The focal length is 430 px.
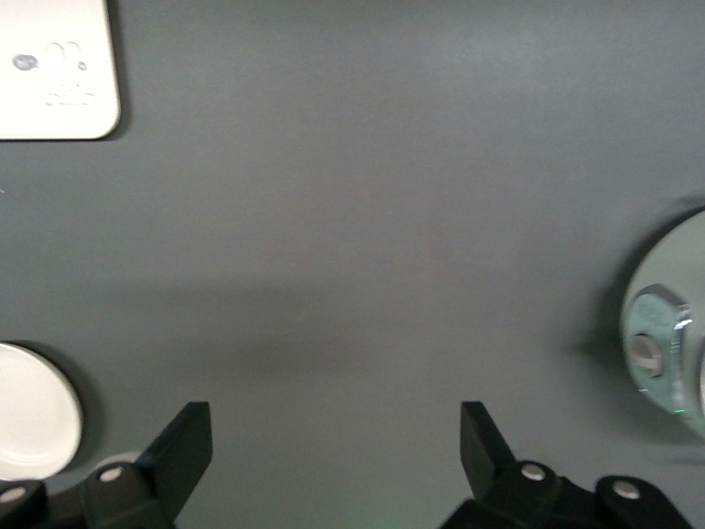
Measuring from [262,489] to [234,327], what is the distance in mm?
236

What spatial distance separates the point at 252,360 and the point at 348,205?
22.6 cm

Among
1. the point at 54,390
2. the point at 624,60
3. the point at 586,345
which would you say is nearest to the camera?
the point at 624,60

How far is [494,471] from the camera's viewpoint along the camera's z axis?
112 mm

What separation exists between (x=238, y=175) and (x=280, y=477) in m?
0.395

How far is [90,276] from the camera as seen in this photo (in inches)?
20.23

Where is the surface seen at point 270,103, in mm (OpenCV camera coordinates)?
(-90, -173, 451)

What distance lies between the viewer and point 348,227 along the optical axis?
47.7 cm

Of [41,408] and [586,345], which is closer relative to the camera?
[586,345]

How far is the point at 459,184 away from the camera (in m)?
0.458

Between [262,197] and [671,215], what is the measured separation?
17.37 inches

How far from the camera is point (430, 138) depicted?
448mm

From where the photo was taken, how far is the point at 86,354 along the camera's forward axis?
54.1 cm

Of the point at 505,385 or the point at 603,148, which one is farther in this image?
the point at 505,385

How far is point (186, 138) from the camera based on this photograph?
0.466 metres

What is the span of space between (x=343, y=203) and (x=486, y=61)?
0.205 m

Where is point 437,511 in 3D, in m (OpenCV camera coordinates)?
(0.109, 0.326, 0.562)

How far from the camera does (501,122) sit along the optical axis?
17.30 inches

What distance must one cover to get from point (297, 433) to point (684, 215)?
1.679 feet

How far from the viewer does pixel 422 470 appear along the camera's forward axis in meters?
0.547

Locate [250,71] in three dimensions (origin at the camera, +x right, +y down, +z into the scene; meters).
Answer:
(-0.110, -0.204, 0.444)

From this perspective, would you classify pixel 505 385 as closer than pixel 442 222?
No

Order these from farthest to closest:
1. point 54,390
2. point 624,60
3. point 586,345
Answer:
point 54,390, point 586,345, point 624,60
